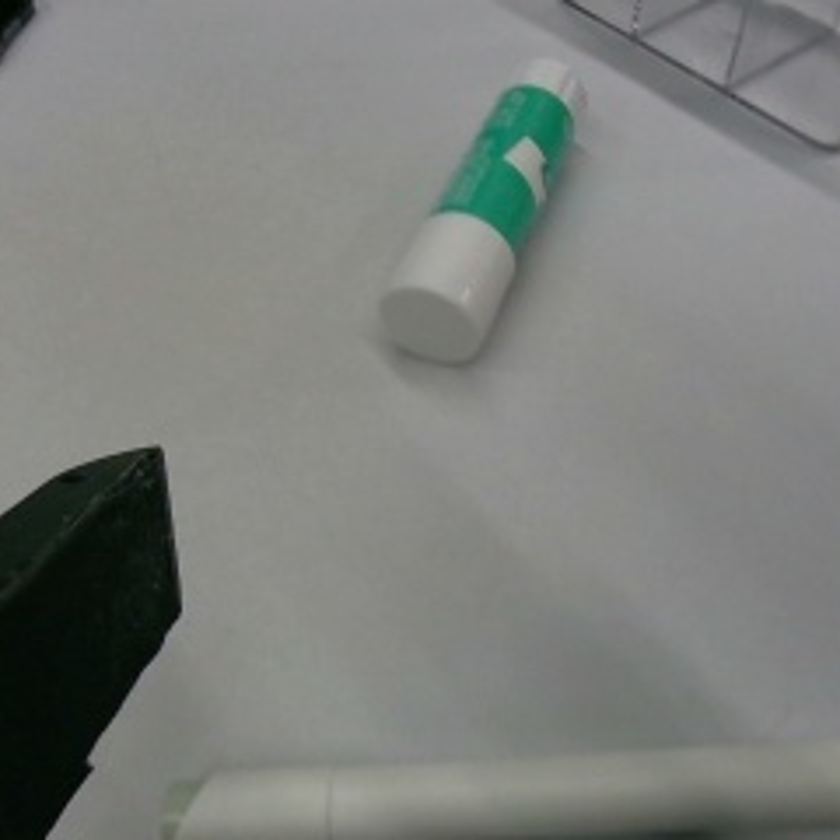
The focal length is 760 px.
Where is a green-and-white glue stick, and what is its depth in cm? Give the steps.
Position in the image: (456, 267)
Edge pixels: (449, 189), (531, 230)
Apparent span = sqrt((531 - 449)^2 + (230 - 189)^2) = 92 px
Real span ≈ 2.3 cm
Depth = focal length * real span / apparent span = 760 * 2.3 / 92 = 19.0 cm
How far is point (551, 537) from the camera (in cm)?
15.9
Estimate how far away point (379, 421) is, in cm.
17.7
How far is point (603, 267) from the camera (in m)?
0.20
